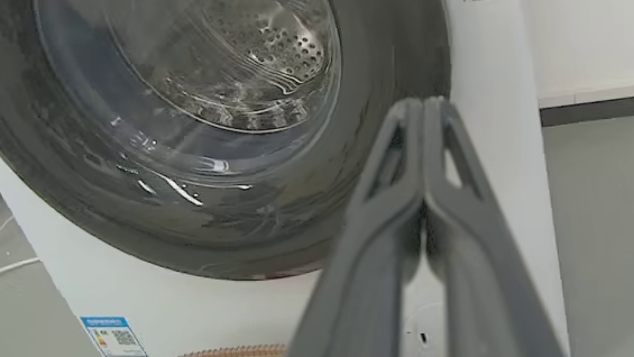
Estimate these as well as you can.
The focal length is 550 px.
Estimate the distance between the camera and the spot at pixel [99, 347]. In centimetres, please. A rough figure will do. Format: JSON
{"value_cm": 83}
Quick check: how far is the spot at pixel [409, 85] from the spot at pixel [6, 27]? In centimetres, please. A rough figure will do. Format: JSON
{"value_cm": 38}
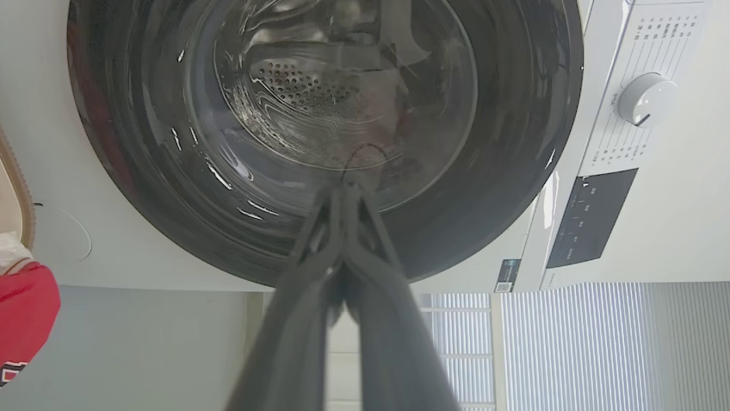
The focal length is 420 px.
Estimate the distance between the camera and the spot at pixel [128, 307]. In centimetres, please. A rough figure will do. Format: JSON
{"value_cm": 92}
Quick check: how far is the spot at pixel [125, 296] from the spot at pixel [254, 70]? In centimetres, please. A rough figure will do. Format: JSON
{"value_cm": 67}
